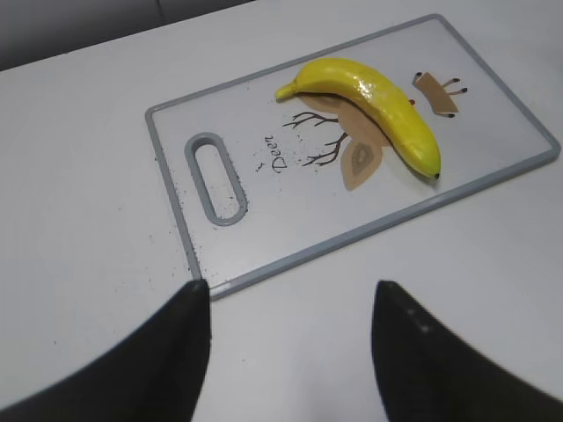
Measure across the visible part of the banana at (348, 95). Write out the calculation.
Physical span ≈ 15.0 cm
Edge pixels: (300, 71), (436, 141)
Apparent span = √((436 − 300)² + (141 − 71)²) = 153 px
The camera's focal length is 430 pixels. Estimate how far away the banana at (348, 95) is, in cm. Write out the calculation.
Distance = focal length × physical span / apparent span = 430 × 15.0 / 153 = 42.2 cm
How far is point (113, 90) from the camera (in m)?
0.491
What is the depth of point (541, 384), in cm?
31.5
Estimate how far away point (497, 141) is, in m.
0.408
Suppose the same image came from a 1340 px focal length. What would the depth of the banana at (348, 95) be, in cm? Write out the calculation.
Distance = focal length × physical span / apparent span = 1340 × 15.0 / 153 = 131.4 cm
